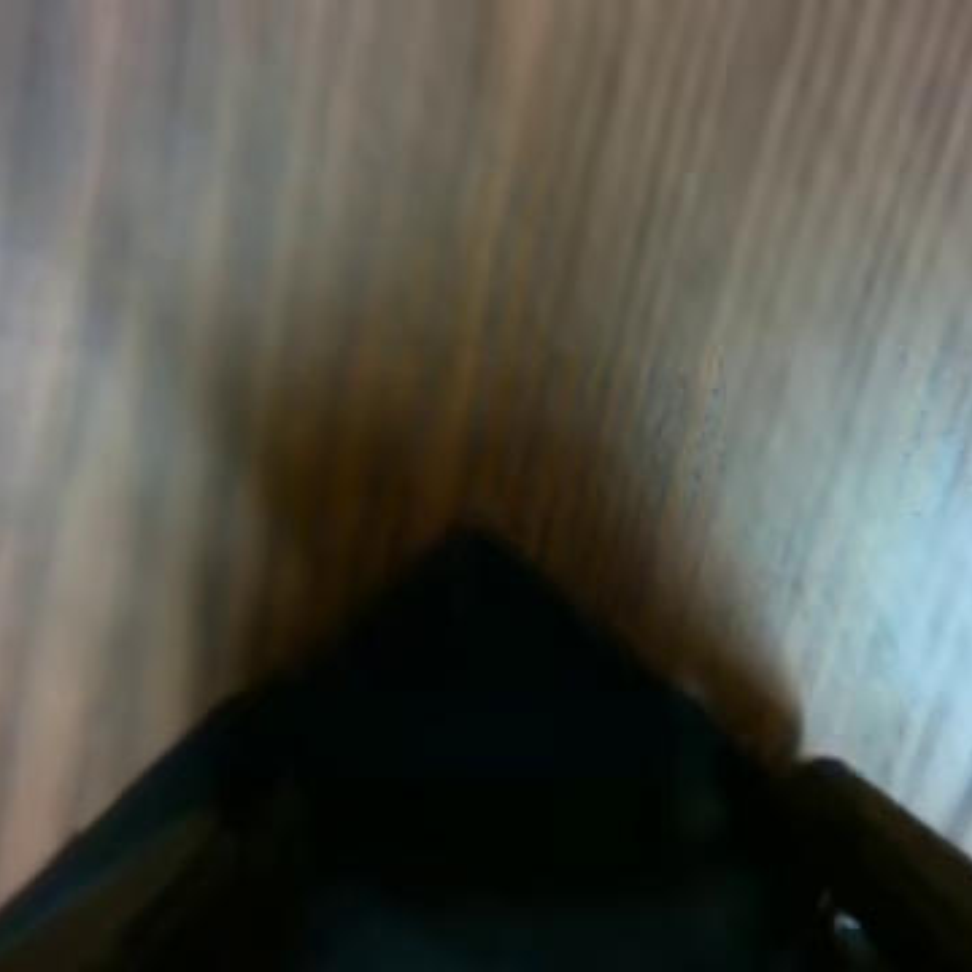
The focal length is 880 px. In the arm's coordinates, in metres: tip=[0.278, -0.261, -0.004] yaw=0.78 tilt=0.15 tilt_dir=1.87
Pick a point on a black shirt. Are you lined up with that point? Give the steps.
Black shirt: pixel (476, 679)
Where the gripper would land: (543, 804)
Error right in the picture ≈ -0.006 m
Error up in the picture ≈ 0.016 m
Picture right, in the arm's axes = (cos(yaw), sin(yaw)) = (cos(0.78), sin(0.78)) = (0.711, 0.703)
Picture up, in the arm's axes = (-sin(yaw), cos(yaw)) = (-0.703, 0.711)
Move = error right · picture right + error up · picture up = -0.006 · (0.711, 0.703) + 0.016 · (-0.703, 0.711) = (-0.016, 0.007) m
Target = tip + move = (0.278, -0.261) + (-0.016, 0.007) = (0.262, -0.254) m
Distance to move = √((-0.016)² + 0.007²) = 0.017 m
Lined up (within 0.02 m)? 0.017 < 0.02, so yes
